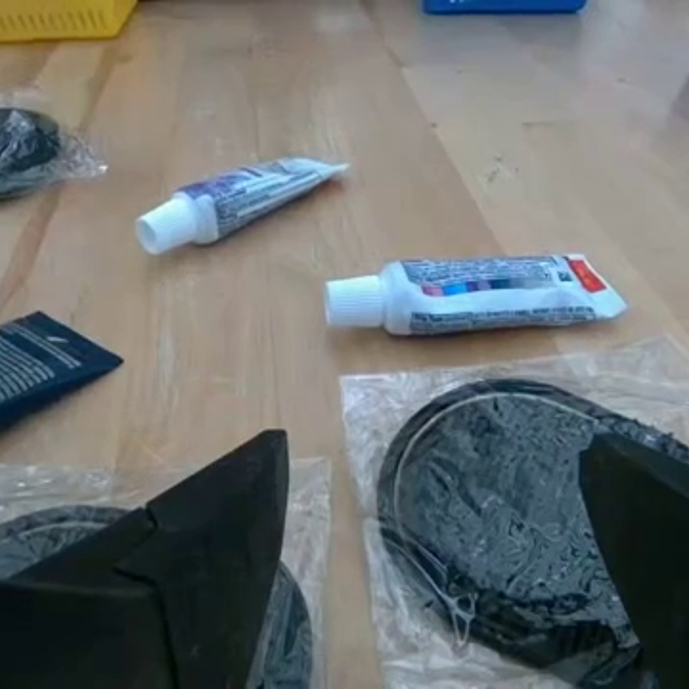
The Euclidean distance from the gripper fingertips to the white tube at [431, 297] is 10.2 centimetres.
